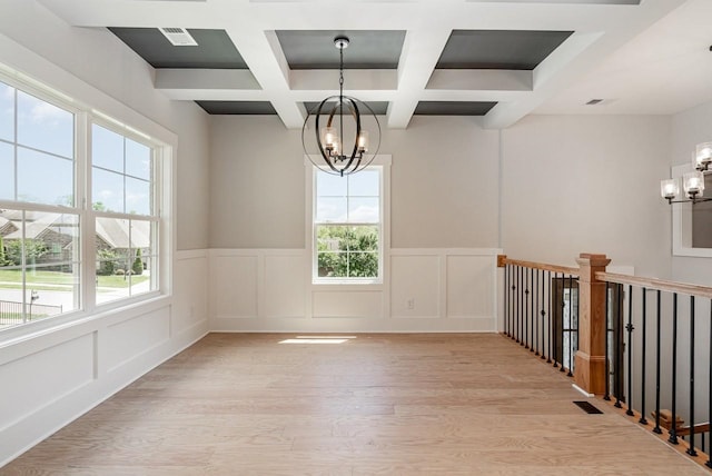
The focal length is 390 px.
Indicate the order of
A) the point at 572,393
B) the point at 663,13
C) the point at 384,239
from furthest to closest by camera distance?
the point at 384,239, the point at 572,393, the point at 663,13

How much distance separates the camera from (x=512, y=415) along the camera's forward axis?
2521mm

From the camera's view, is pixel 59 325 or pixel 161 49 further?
pixel 161 49

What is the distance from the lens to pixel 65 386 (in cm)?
240

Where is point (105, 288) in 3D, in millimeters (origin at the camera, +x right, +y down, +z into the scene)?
(-1895, 382, 2918)

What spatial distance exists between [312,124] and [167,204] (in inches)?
75.6

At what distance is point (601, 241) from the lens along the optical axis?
475 centimetres

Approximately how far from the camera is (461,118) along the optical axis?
4.77 metres

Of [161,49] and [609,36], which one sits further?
[161,49]

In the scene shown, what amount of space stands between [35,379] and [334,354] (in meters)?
2.33

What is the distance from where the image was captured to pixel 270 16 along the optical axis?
239cm

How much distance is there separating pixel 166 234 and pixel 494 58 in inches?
136

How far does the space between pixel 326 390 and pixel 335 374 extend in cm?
36

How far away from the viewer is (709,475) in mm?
1883

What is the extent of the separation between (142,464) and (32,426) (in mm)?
730

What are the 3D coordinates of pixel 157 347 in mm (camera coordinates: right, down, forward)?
(-1799, 993, 3500)

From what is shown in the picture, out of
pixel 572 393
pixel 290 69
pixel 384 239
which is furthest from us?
pixel 384 239

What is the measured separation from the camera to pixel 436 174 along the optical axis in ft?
15.6

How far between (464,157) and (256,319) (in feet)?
10.7

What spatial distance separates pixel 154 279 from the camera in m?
3.64

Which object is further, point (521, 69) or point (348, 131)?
point (348, 131)

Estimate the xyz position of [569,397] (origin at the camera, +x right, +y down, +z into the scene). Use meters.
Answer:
(1.55, 1.16, 2.80)

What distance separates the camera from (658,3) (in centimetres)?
222
